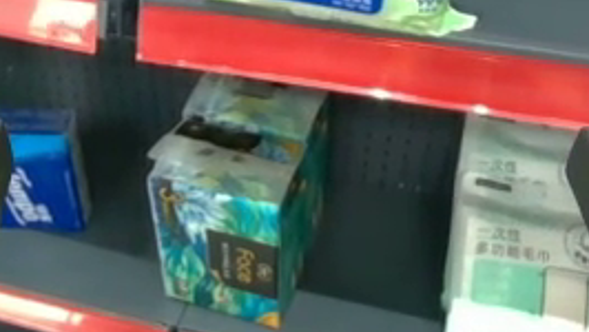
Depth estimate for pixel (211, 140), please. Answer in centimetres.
about 69.3 cm

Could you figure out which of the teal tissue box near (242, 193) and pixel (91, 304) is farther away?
pixel (91, 304)

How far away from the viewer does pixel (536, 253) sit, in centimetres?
about 75.0 cm

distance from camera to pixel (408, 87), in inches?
about 19.2 in

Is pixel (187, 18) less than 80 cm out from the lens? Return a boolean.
true

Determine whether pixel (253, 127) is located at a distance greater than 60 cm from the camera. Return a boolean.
true

